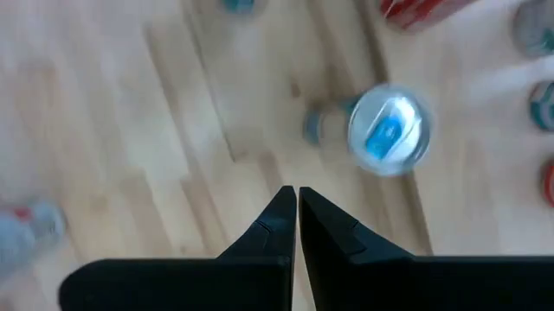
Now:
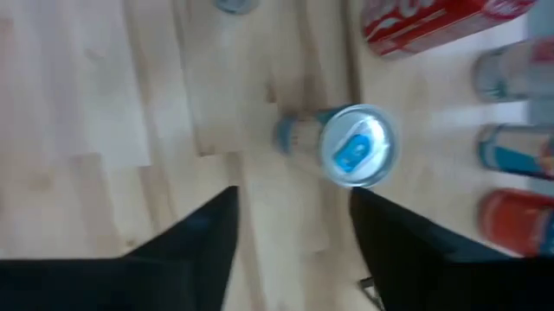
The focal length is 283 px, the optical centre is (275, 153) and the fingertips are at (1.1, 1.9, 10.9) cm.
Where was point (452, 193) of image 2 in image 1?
[506, 163]
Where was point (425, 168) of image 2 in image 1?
[470, 140]
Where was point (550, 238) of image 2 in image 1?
out of view
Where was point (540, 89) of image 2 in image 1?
out of view
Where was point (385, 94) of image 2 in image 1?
[414, 69]
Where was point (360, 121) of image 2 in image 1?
[385, 103]
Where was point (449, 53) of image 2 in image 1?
[481, 12]
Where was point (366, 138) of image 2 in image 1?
[396, 119]
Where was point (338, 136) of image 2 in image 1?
[366, 123]
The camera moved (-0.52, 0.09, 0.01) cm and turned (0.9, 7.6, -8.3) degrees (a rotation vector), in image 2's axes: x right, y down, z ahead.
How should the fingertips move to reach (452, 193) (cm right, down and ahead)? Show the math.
In image 1: (506, 163)
Lens distortion: small
With the camera's turn undone = (506, 163) rotated by (-0.9, -7.6, 8.3) degrees = (446, 194)
Shift in x = 446 − 452 = -6 px, too small to triangulate
Depth by eye ≈ 29.6 cm
Right of the camera ≈ 18.8 cm
Down from the camera ≈ 4.3 cm
Offset = (right, down, depth) − fingertips = (18.8, 4.3, 29.6) − (1.1, 1.9, 10.9) = (17.7, 2.4, 18.7) cm
Is that point where the fingertips would close? no
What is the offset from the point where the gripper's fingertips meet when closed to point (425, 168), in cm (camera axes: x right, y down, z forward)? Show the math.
In image 1: (470, 140)
Lens distortion: small
With the camera's turn undone = (470, 140) rotated by (-0.9, -7.6, 8.3) degrees = (419, 169)
Shift in x = 419 − 425 = -6 px, too small to triangulate
Depth by eye ≈ 28.6 cm
Right of the camera = (x − centre x) × depth ÷ focal length = (425 − 275) × 28.6 ÷ 283 = 15.2 cm
Down from the camera = (y − centre y) × depth ÷ focal length = (168 − 153) × 28.6 ÷ 283 = 1.5 cm
Offset = (right, down, depth) − fingertips = (15.2, 1.5, 28.6) − (1.1, 1.9, 10.9) = (14.1, -0.4, 17.7) cm
Is that point where the fingertips would close? no
